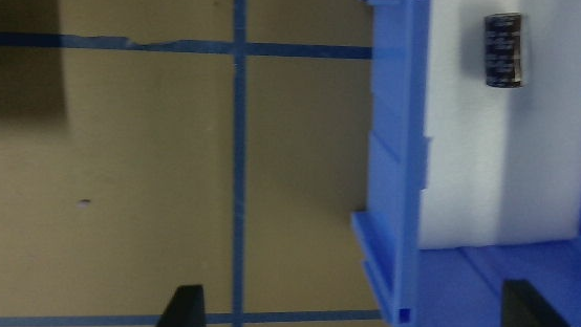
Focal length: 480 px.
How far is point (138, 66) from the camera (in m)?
0.37
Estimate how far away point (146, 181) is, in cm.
39.2
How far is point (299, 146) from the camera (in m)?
0.40
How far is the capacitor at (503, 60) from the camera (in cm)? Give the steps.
Real span ≈ 5.5 cm
Edges: (503, 14), (504, 87)
Apparent span = sqrt((504 - 503)^2 + (87 - 14)^2) = 73 px
Distance from the camera = focal length * real span / apparent span = 480 * 5.5 / 73 = 36.2 cm
